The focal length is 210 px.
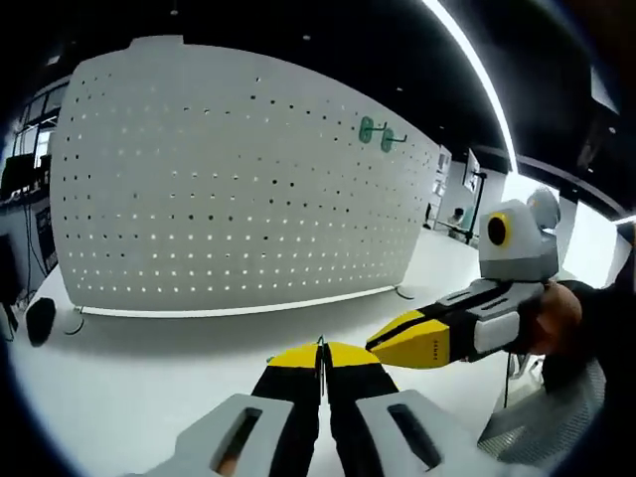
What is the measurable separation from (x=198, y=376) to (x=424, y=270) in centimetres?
72.4

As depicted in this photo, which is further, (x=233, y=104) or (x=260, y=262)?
(x=260, y=262)

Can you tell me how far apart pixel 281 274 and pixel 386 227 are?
220mm

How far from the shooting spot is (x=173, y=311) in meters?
0.252

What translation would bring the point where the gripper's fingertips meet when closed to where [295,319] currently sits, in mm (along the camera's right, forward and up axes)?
(-37, 201, -70)

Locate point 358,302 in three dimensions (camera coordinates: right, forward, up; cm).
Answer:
(7.8, 41.4, -11.8)

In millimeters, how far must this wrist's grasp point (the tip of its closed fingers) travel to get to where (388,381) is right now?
68

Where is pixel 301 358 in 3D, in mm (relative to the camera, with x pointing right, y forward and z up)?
(-8, 85, -51)

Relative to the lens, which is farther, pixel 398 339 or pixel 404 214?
pixel 404 214

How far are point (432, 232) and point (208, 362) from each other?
1898mm

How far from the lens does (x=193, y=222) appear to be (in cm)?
22.2

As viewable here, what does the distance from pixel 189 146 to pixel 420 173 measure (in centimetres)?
42.1

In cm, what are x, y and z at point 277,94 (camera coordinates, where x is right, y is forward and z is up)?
(-5.2, 21.0, 18.6)

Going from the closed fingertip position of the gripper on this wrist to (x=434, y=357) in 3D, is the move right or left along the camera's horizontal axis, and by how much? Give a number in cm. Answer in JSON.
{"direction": "right", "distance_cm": 6.9}

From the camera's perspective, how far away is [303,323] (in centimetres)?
32.2

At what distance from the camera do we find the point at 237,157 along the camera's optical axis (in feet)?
0.726

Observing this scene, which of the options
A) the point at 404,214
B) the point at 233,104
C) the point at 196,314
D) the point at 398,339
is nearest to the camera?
the point at 398,339

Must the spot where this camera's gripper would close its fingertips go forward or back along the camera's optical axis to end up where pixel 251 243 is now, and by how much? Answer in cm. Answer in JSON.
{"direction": "forward", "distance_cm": 15.0}

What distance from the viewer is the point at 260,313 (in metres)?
0.319

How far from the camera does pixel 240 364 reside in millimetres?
215

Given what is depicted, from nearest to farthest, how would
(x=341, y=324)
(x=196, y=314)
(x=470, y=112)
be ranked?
(x=196, y=314) → (x=341, y=324) → (x=470, y=112)

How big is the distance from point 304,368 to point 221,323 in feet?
0.814

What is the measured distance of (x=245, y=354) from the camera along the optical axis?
0.233 meters

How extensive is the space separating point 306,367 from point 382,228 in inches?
13.77

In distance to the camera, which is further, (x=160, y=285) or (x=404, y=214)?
(x=404, y=214)

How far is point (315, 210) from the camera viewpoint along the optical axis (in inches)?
11.98

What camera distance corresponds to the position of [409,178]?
1.256 feet
